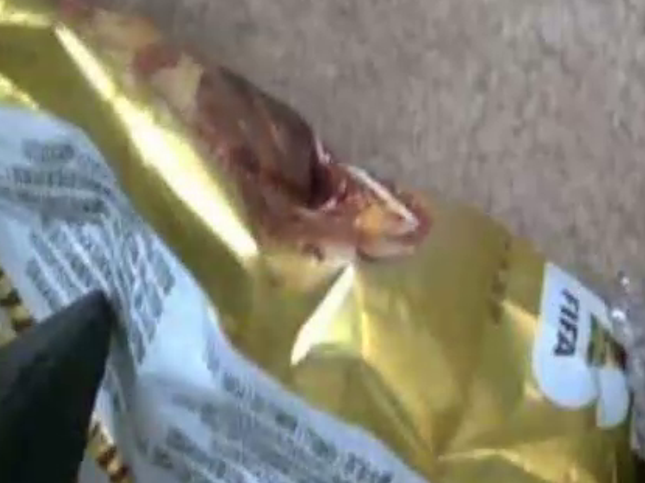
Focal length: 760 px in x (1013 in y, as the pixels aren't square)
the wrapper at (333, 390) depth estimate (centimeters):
10
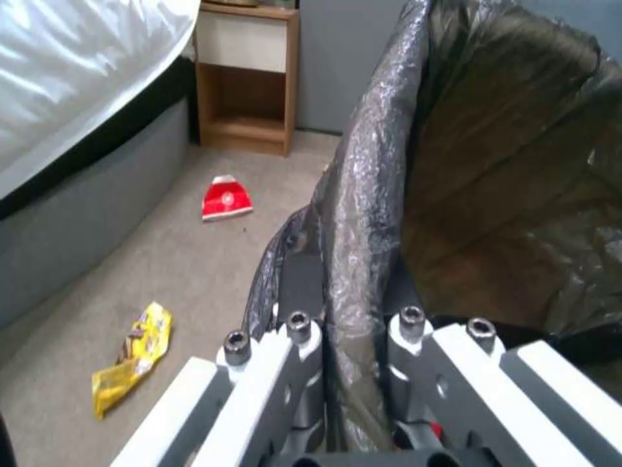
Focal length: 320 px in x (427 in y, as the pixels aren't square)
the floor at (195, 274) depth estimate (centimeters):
80
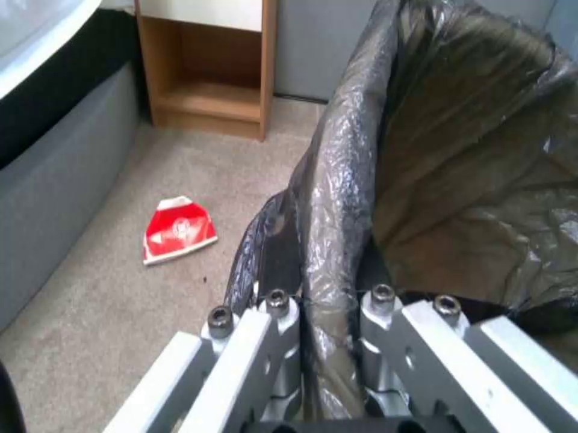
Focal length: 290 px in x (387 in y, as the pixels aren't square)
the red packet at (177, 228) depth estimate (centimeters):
67
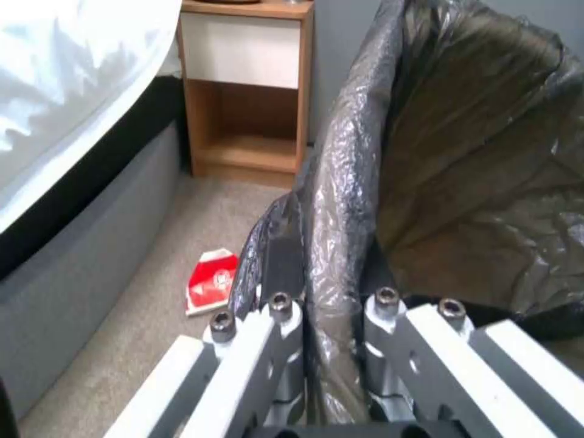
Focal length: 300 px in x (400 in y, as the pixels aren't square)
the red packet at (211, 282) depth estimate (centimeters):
70
